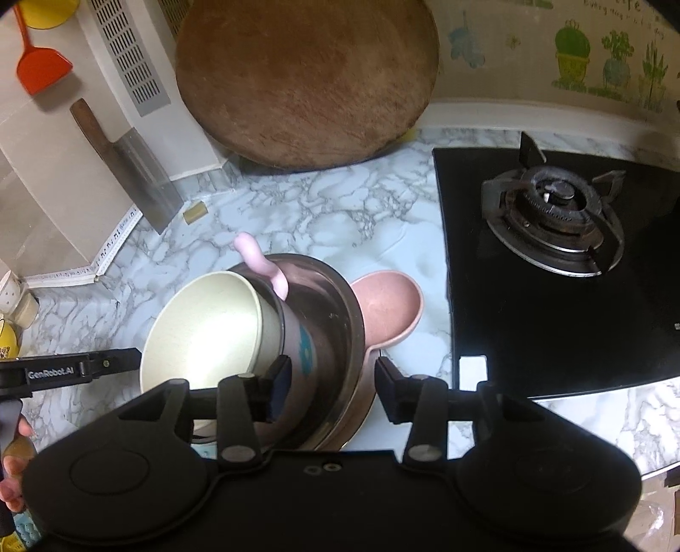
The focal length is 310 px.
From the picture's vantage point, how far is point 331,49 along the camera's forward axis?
0.335 metres

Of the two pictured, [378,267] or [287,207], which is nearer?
[378,267]

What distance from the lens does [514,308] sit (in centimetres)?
27.2

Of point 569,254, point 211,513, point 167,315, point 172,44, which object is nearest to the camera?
point 211,513

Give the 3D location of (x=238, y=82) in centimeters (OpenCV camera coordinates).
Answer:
(-13.8, -30.1, 37.5)

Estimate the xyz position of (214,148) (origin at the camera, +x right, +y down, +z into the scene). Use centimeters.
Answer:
(-21.0, -24.7, 49.3)

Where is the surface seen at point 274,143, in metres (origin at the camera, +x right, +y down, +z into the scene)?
(-0.095, -0.235, 0.468)

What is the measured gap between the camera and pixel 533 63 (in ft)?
1.209

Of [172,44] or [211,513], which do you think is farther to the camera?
[172,44]

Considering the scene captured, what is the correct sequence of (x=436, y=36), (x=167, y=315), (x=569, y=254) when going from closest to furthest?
(x=167, y=315)
(x=569, y=254)
(x=436, y=36)

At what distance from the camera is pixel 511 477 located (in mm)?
44

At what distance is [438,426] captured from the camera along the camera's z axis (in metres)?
0.067

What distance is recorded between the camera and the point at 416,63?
342mm

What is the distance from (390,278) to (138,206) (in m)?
0.472

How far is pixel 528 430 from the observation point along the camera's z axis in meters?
0.058

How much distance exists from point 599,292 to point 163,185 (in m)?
0.698

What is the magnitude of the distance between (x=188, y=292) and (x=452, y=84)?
0.543 m

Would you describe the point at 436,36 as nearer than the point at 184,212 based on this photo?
Yes

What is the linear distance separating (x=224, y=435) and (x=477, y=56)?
61.3cm

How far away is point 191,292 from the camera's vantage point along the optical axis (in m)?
0.219

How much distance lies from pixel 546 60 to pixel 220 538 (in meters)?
0.677

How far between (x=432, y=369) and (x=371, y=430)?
0.077 meters

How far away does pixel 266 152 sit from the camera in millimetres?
483
